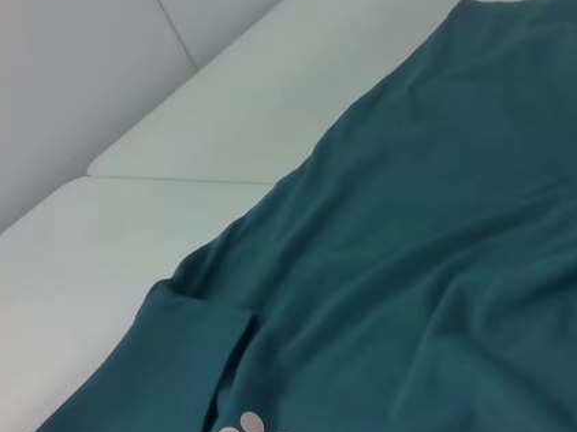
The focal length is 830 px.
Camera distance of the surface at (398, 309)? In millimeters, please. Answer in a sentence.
In camera coordinates, the surface at (398, 309) has a depth of 443 millimeters.
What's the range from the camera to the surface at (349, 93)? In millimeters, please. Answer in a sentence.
The surface at (349, 93) lies at roughly 724 millimeters from the camera.
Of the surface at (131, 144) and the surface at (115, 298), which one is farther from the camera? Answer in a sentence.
In terms of distance to the camera, between the surface at (115, 298) and the surface at (131, 144) the larger belongs to the surface at (131, 144).
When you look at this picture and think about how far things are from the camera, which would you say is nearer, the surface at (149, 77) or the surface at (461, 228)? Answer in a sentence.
Of the surface at (149, 77) and the surface at (461, 228), the camera is closer to the surface at (461, 228).
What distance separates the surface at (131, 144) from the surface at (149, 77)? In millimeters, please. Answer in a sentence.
Between the surface at (131, 144) and the surface at (149, 77), the distance is 125 millimeters.
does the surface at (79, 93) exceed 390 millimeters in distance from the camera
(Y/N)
Y
